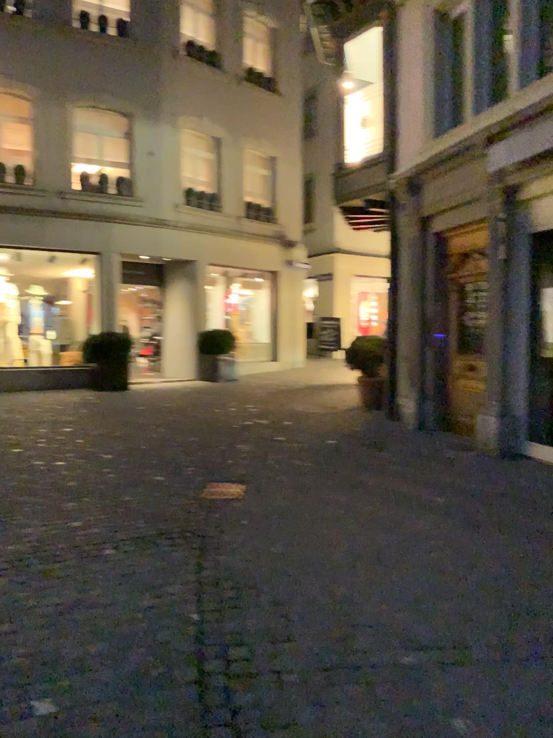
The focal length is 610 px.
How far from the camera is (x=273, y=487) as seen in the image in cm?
498

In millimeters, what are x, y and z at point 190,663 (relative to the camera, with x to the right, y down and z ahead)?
(-336, 1191, 2412)

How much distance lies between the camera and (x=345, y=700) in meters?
2.17

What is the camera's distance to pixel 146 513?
428 cm

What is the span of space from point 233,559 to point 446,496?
1890 millimetres

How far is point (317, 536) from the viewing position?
3.84 metres

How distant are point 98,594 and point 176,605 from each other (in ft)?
1.34

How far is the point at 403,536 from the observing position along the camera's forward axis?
3807mm

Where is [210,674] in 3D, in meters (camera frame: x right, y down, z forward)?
(-0.25, 1.20, 2.34)

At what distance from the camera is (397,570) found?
3.30 meters

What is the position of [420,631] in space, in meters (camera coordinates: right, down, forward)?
(0.62, 1.16, 2.63)

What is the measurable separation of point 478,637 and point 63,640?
174 centimetres

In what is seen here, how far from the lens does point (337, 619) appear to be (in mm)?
2758

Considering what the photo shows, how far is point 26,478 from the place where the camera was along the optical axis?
4984 millimetres

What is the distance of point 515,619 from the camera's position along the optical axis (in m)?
2.71
